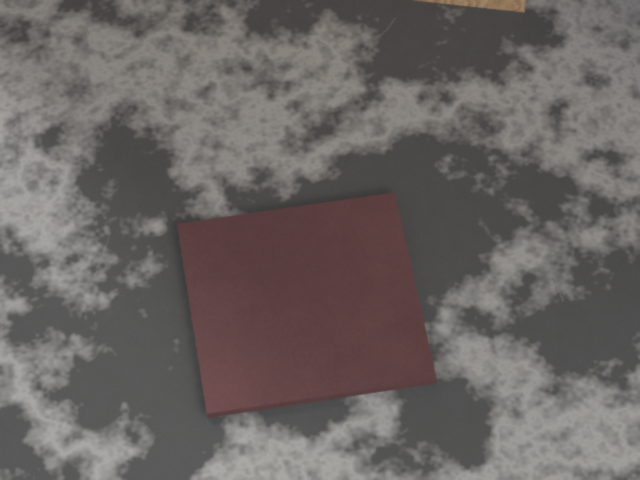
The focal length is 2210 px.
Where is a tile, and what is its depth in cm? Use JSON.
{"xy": [304, 305], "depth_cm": 72.8}
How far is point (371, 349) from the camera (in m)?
0.72
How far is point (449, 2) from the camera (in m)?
0.80
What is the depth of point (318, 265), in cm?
73.7
